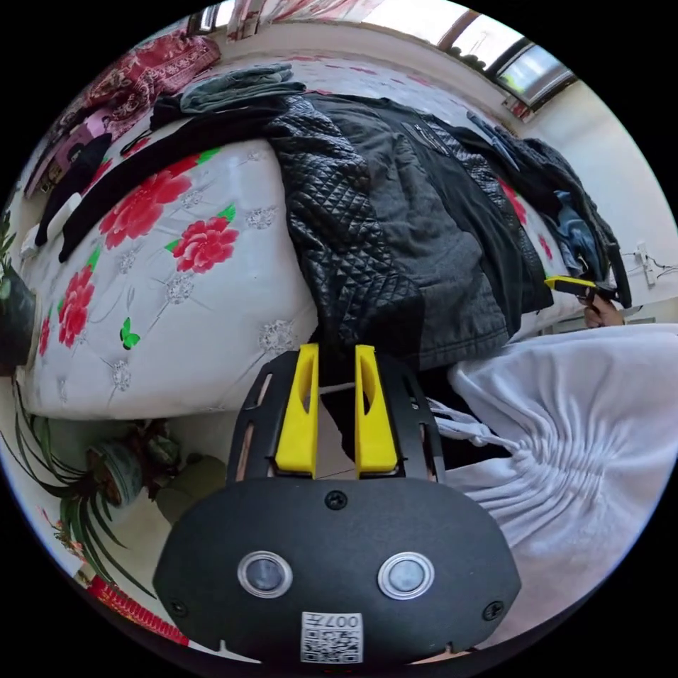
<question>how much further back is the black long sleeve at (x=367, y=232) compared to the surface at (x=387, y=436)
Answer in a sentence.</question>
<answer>With the surface at (x=387, y=436) set to zero depth, the black long sleeve at (x=367, y=232) sits at 13.9 centimetres.</answer>
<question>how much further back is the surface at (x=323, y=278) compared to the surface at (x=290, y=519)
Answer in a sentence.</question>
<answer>With the surface at (x=290, y=519) set to zero depth, the surface at (x=323, y=278) sits at 14.6 centimetres.</answer>
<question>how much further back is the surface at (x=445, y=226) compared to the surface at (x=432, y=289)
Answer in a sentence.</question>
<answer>With the surface at (x=432, y=289) set to zero depth, the surface at (x=445, y=226) sits at 3.5 centimetres.</answer>
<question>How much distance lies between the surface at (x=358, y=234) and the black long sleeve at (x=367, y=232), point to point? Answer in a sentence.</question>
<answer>The distance of the surface at (x=358, y=234) from the black long sleeve at (x=367, y=232) is about 1.1 centimetres.</answer>
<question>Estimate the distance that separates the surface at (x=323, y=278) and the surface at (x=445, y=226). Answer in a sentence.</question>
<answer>Measured in 3D, the distance from the surface at (x=323, y=278) to the surface at (x=445, y=226) is 20.3 centimetres.</answer>
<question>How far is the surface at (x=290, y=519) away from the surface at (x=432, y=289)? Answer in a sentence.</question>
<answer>Measured point to point, the surface at (x=290, y=519) and the surface at (x=432, y=289) are 22.6 centimetres apart.</answer>
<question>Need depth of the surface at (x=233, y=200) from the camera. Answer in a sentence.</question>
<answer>The surface at (x=233, y=200) has a depth from the camera of 20.0 centimetres.</answer>
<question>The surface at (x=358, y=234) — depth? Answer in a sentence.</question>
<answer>Along the camera's viewing axis, the surface at (x=358, y=234) is 20.5 centimetres out.</answer>
